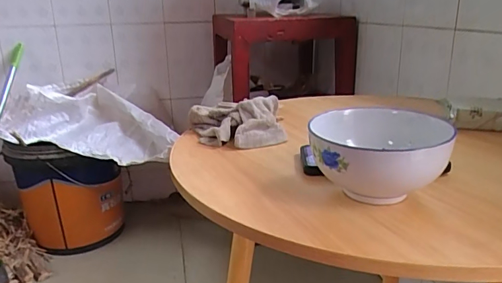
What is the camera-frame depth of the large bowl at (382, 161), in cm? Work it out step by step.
Edges: (308, 142), (455, 142)
Actual size across the view ~ 15.0 cm
Size in the image = 455 - 308 = 147 px
Focal length ~ 410 px
Depth = focal length * actual size / size in the image = 410 * 15.0 / 147 = 41.8 cm
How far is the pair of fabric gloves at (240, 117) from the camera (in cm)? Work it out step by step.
Edges: (188, 120), (278, 108)
Actual size across the view ~ 14.1 cm
Size in the image = sqrt((278 - 188)**2 + (120 - 108)**2) = 91 px
Depth = focal length * actual size / size in the image = 410 * 14.1 / 91 = 63.5 cm
